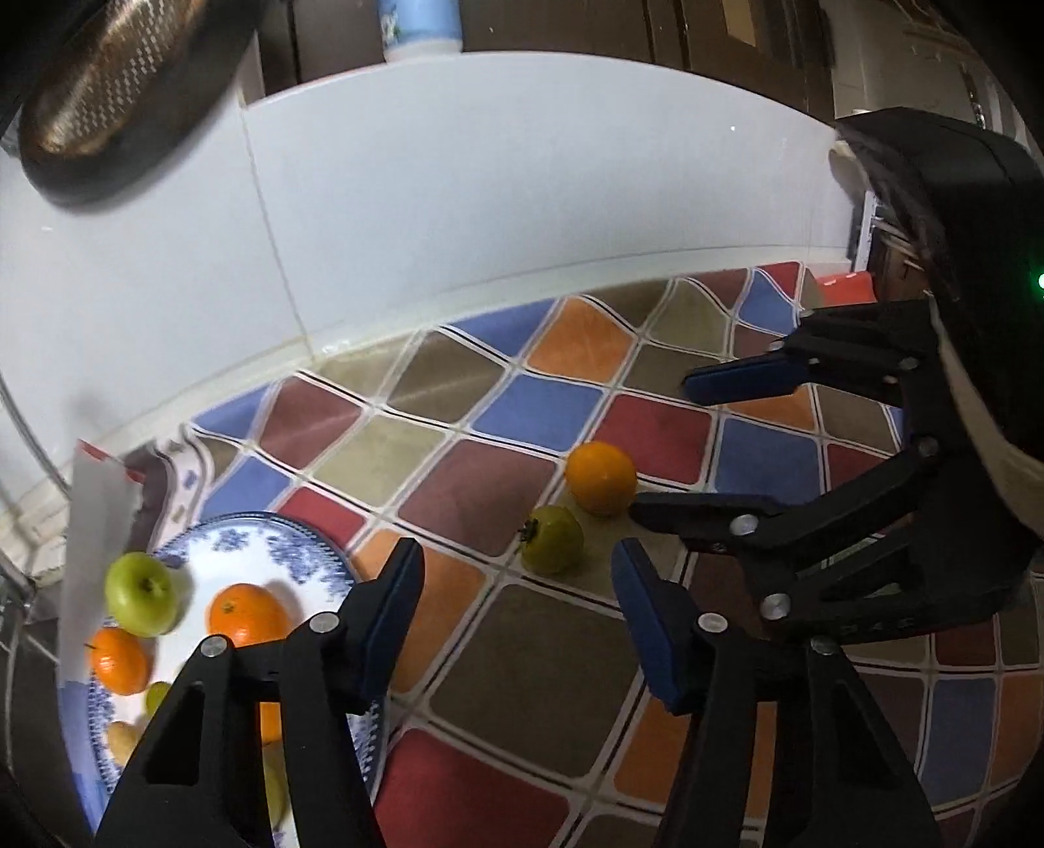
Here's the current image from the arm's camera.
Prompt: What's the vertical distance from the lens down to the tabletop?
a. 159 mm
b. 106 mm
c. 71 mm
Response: a.

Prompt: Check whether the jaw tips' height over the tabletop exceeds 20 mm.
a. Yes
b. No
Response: a.

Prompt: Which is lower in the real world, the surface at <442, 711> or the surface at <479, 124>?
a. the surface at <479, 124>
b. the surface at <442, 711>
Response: b.

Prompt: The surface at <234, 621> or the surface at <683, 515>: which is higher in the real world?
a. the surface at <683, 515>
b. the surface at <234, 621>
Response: a.

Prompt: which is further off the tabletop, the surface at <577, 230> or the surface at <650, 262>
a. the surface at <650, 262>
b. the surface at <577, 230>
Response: b.

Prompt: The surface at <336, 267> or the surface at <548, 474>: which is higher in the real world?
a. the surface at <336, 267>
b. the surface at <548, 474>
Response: a.

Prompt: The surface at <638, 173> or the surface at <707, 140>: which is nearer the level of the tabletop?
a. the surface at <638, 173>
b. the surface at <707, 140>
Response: a.

